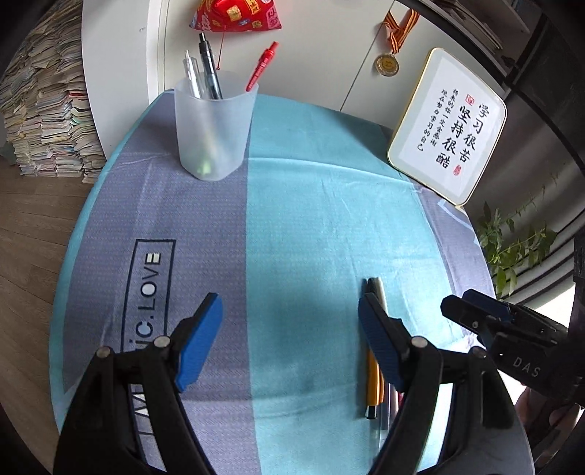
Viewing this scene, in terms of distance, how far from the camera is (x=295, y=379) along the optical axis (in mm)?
148

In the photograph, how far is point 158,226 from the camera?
0.177m

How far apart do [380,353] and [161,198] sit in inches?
8.70

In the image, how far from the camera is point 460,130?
26.8 centimetres

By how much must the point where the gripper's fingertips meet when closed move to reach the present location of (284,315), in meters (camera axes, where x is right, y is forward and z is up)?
(-0.008, 0.042, -0.027)

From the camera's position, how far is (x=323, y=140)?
0.309 meters

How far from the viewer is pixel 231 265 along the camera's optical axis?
7.14 inches

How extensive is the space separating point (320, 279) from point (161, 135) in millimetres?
262

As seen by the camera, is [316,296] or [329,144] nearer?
[316,296]

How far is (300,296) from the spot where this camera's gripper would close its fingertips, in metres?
0.056

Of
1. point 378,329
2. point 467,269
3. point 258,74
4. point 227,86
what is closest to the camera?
point 378,329

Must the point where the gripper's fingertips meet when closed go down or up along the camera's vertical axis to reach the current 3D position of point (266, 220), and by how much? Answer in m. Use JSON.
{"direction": "up", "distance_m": 0.053}

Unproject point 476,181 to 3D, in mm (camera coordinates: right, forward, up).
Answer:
(341, 307, 107)

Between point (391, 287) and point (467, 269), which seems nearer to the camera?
point (391, 287)

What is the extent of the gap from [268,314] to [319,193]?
0.145 m

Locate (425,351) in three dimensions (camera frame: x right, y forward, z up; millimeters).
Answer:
(49, 66, -42)

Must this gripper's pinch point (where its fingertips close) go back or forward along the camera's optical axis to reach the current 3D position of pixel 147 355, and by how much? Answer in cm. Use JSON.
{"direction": "back", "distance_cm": 6.9}

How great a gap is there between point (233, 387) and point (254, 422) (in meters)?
0.032

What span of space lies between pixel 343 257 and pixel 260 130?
0.204 meters

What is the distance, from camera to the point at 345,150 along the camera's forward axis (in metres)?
0.310

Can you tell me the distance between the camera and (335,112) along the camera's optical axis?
0.375 m

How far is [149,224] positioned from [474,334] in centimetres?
40.3

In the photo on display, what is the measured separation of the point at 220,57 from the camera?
1.341 feet

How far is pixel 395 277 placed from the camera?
0.221m

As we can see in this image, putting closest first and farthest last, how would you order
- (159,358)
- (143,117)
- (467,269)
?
1. (159,358)
2. (143,117)
3. (467,269)

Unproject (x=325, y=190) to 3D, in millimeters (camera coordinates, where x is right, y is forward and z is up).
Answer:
(37, 256, 57)

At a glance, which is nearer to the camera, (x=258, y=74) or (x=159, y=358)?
(x=159, y=358)
